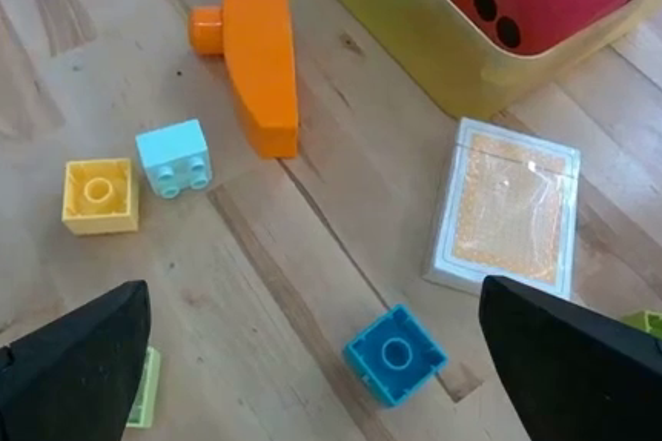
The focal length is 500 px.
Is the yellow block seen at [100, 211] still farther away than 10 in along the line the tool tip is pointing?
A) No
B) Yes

A) No

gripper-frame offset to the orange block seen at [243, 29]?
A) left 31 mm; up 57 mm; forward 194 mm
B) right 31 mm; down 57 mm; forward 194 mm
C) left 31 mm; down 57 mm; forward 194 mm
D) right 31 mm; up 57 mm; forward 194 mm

A) left 31 mm; up 57 mm; forward 194 mm

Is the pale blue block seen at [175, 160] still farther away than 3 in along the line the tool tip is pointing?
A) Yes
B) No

A) Yes

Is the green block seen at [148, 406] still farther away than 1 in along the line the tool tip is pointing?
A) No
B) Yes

B) Yes

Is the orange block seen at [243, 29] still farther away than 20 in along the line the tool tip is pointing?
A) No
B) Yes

A) No

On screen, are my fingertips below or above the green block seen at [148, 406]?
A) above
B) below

A) above

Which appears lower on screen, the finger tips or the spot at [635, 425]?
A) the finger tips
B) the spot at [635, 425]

B) the spot at [635, 425]

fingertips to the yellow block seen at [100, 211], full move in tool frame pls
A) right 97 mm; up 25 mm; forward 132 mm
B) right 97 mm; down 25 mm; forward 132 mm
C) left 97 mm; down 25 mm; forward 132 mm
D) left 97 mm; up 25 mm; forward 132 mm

C) left 97 mm; down 25 mm; forward 132 mm

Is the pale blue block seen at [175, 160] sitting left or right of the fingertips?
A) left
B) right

A) left

